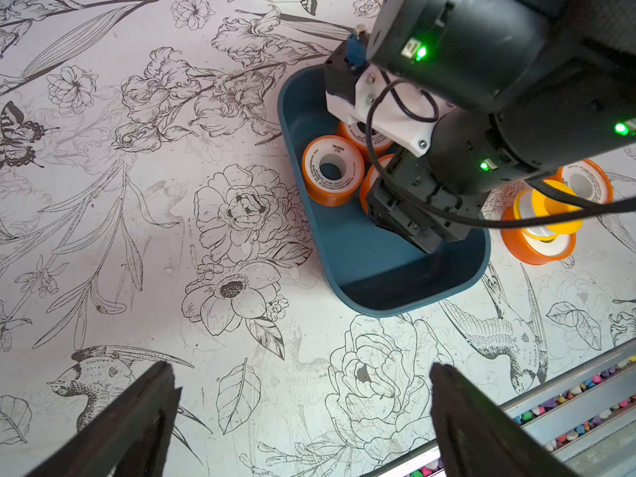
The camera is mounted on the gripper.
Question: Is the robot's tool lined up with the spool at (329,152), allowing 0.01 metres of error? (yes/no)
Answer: no

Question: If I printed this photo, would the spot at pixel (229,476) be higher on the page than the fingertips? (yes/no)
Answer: no

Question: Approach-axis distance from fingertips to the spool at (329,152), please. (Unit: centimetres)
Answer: 26.2

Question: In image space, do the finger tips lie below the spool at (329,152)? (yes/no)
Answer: yes

